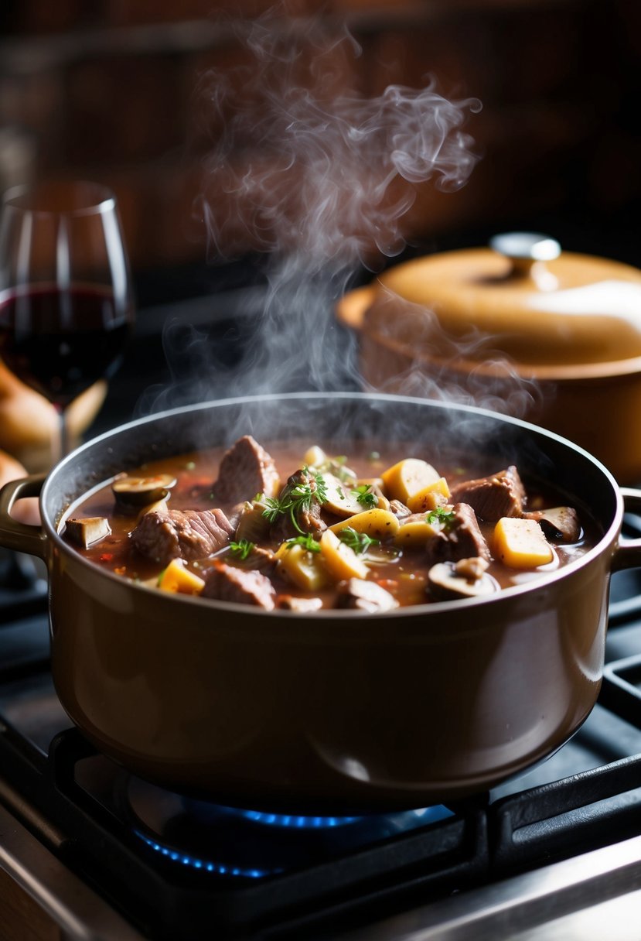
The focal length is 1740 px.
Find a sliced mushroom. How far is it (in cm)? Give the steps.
Position in the image: (461, 579)
Endpoints: (427, 580), (494, 579)
Size in pixels = sqrt((494 - 427)**2 + (580 - 579)**2) = 67 px
Real size ~ 2.8 cm
Depth = focal length * real size / size in pixels = 1740 * 2.8 / 67 = 72.7 cm
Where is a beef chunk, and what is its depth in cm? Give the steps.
Position in the image: (182, 535)
Endpoints: (131, 539), (232, 529)
Size in pixels = sqrt((232 - 131)**2 + (539 - 529)**2) = 101 px
Real size ~ 4.6 cm
Depth = focal length * real size / size in pixels = 1740 * 4.6 / 101 = 79.2 cm
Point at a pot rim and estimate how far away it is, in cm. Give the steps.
Position in the image: (335, 613)
Endpoints: (39, 500), (618, 518)
Size in pixels = sqrt((618 - 39)**2 + (518 - 500)**2) = 579 px
Real size ~ 23.3 cm
Depth = focal length * real size / size in pixels = 1740 * 23.3 / 579 = 70.0 cm
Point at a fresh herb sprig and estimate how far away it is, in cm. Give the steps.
Position in the image: (296, 501)
Endpoints: (267, 518), (325, 483)
Size in pixels = sqrt((325 - 267)**2 + (518 - 483)**2) = 68 px
Real size ~ 3.1 cm
Depth = focal length * real size / size in pixels = 1740 * 3.1 / 68 = 79.3 cm
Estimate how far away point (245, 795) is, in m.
0.698
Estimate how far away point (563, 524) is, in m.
0.824
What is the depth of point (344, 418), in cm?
92.8
